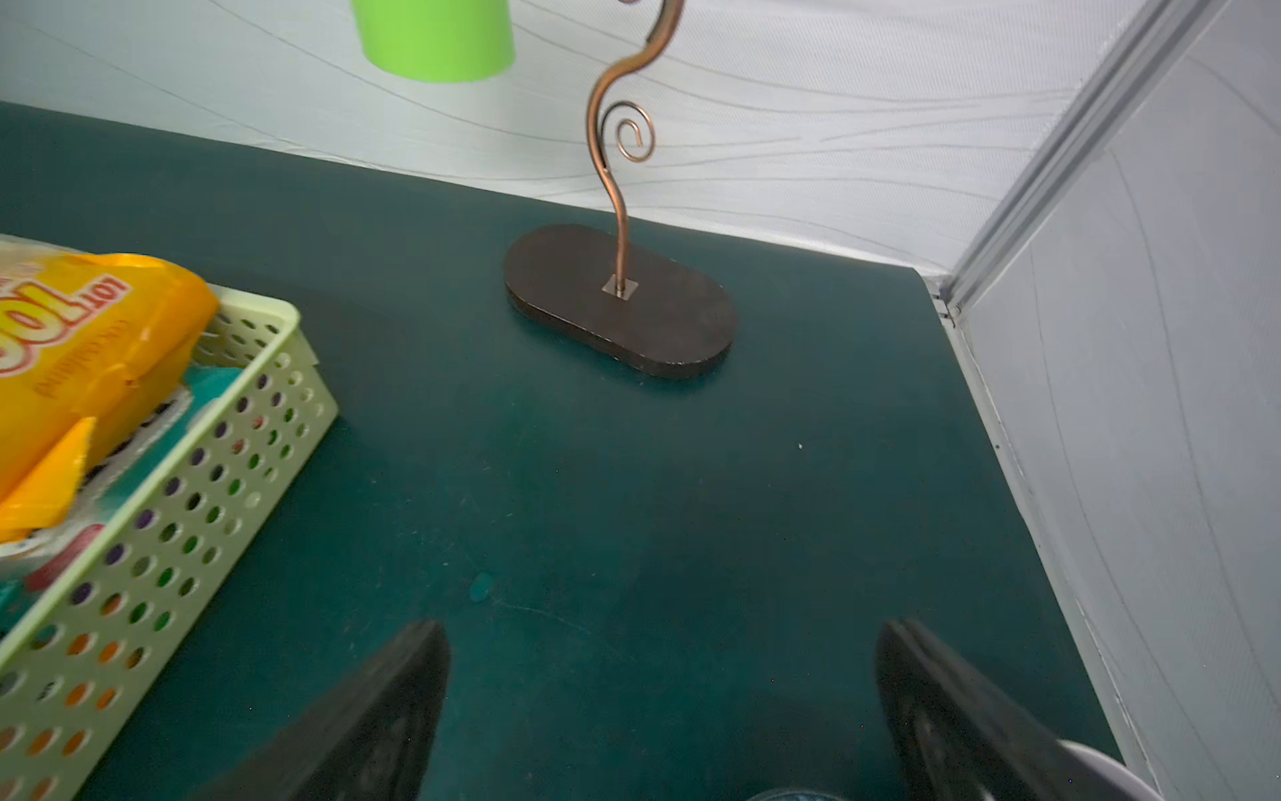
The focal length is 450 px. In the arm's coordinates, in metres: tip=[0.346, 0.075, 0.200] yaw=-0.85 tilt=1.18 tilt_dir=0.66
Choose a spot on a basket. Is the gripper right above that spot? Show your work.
Basket: pixel (220, 462)
Spot straight below the gripper: (609, 742)
Error right in the picture ≈ -0.210 m
Error up in the picture ≈ 0.098 m
Picture right, in the arm's axes = (cos(yaw), sin(yaw)) = (cos(-0.85), sin(-0.85)) = (0.660, -0.751)
Picture up, in the arm's axes = (-sin(yaw), cos(yaw)) = (0.751, 0.660)
Move = error right × picture right + error up × picture up = -0.210 × (0.660, -0.751) + 0.098 × (0.751, 0.660) = (-0.065, 0.222) m
New position = tip + move = (0.346, 0.075) + (-0.065, 0.222) = (0.281, 0.297) m
Distance to move = √((-0.065)² + 0.222²) = 0.231 m
Lined up (within 0.02 m)? 0.231 ≥ 0.02, so no
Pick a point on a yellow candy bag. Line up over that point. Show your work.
Yellow candy bag: pixel (127, 348)
Spot straight below the gripper: (609, 742)
Error right in the picture ≈ -0.246 m
Error up in the picture ≈ 0.129 m
Picture right, in the arm's axes = (cos(yaw), sin(yaw)) = (cos(-0.85), sin(-0.85)) = (0.660, -0.751)
Picture up, in the arm's axes = (-sin(yaw), cos(yaw)) = (0.751, 0.660)
Move = error right × picture right + error up × picture up = -0.246 × (0.660, -0.751) + 0.129 × (0.751, 0.660) = (-0.065, 0.270) m
New position = tip + move = (0.346, 0.075) + (-0.065, 0.270) = (0.281, 0.345) m
Distance to move = √((-0.065)² + 0.270²) = 0.278 m
Lined up before moving (within 0.02 m)? 0.278 ≥ 0.02, so no
